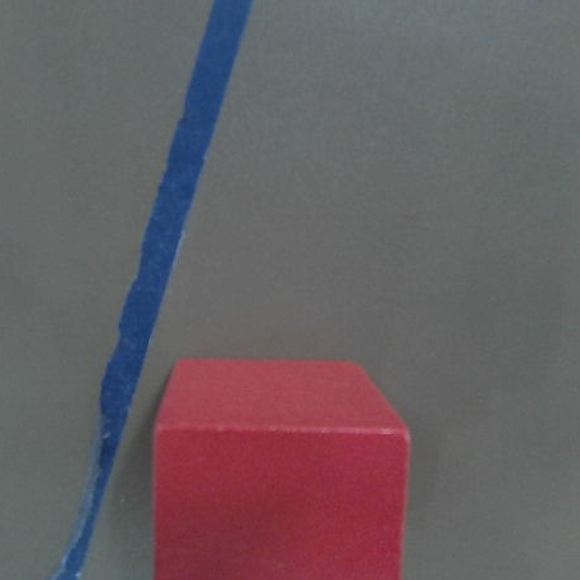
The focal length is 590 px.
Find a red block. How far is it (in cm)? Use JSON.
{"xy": [281, 456], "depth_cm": 11.3}
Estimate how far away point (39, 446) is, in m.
0.172
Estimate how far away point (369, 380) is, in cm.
14.7
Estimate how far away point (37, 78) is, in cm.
16.1
